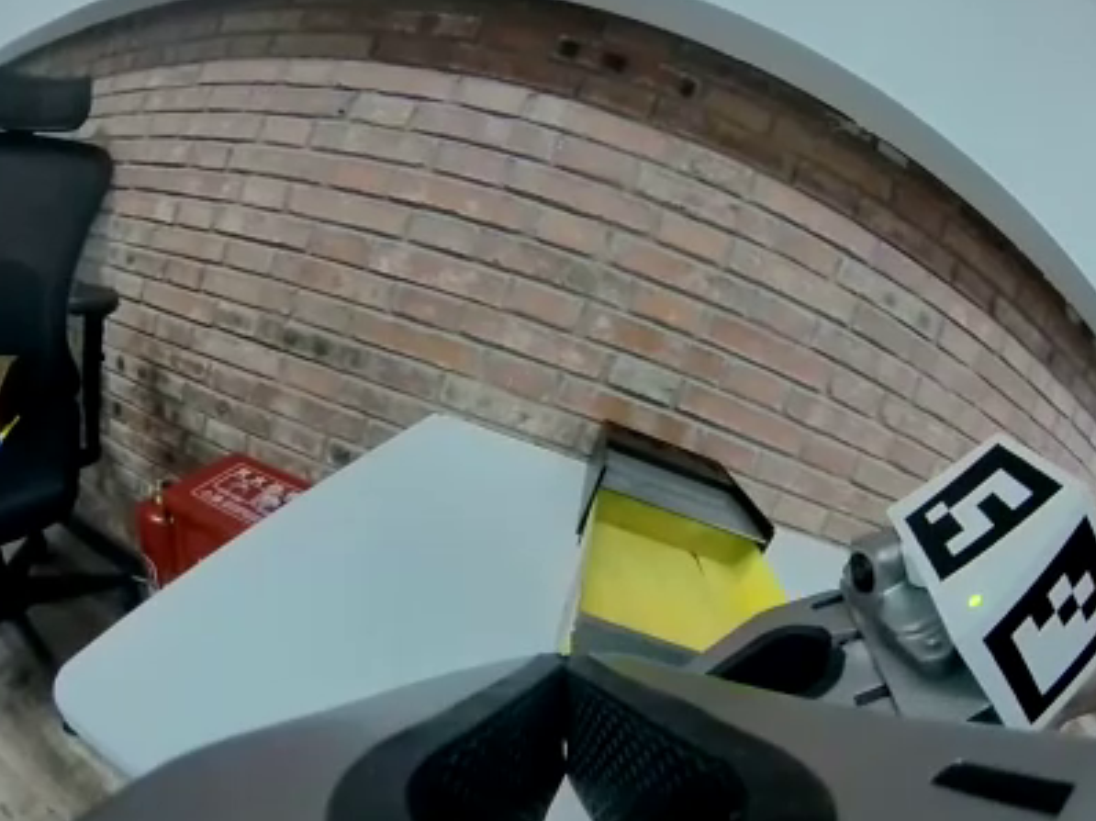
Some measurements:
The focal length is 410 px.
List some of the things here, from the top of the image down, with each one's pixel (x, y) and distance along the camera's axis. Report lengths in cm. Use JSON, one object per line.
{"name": "red box", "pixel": [194, 516], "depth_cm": 53.6}
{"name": "yellow and black box", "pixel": [673, 560], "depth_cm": 43.1}

